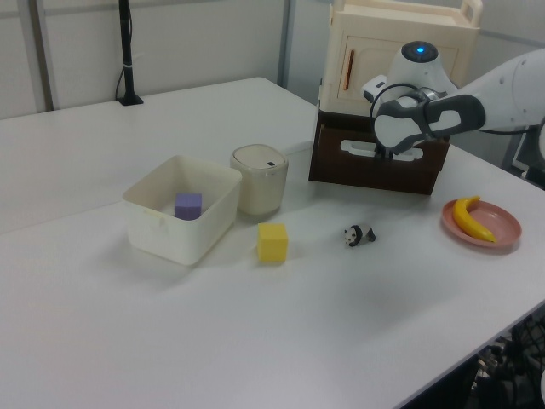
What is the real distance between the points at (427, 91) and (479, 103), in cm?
19.3
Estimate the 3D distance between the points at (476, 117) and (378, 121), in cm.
21.5
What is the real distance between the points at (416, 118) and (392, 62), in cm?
17.5
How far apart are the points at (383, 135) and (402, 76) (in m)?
0.125
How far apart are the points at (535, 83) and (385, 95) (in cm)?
39.0
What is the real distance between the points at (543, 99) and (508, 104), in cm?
5.9
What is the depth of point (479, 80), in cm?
81.1
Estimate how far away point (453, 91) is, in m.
0.978
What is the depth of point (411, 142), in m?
0.951
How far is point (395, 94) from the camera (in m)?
1.048
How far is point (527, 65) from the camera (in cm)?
73.8
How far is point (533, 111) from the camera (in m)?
0.741
